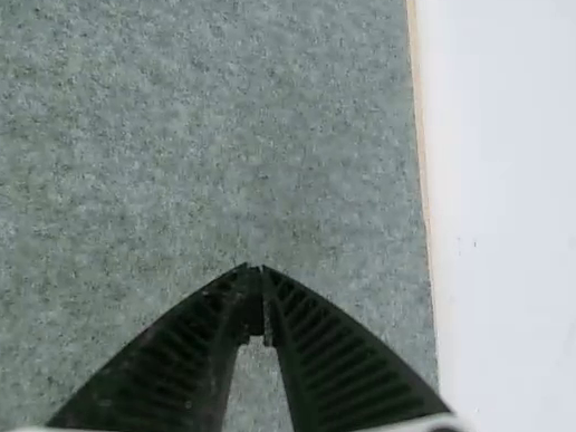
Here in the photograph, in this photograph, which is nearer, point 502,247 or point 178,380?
point 178,380

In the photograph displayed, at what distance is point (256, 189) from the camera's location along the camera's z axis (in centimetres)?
33.4

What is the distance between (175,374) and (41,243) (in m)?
0.201

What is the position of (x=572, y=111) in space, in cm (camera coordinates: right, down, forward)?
(19.4, -7.2, 34.5)

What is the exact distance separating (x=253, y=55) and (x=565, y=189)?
23.1 cm

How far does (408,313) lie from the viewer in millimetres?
383

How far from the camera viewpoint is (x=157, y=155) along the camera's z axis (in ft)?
0.999

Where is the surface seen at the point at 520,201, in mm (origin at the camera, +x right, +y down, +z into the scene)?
(169, -11, 367)

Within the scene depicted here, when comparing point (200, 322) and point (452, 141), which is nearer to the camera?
point (200, 322)

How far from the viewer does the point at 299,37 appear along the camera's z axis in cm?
37.2

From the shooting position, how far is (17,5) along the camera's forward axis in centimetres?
27.5

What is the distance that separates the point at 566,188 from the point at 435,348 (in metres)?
0.151

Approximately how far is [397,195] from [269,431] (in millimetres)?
196

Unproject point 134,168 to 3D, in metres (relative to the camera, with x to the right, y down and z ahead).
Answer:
(-0.089, -0.028, 0.296)

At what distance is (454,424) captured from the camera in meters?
0.079

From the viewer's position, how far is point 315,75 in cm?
37.4

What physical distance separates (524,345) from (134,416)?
1.100 feet

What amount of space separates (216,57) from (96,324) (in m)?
0.182

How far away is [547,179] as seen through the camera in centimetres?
35.3

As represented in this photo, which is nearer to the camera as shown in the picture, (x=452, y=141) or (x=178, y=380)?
(x=178, y=380)

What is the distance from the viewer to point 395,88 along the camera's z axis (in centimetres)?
41.3

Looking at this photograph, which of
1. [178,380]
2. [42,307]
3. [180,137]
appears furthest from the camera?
[180,137]

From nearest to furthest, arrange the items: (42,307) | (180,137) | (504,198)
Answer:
(42,307)
(180,137)
(504,198)
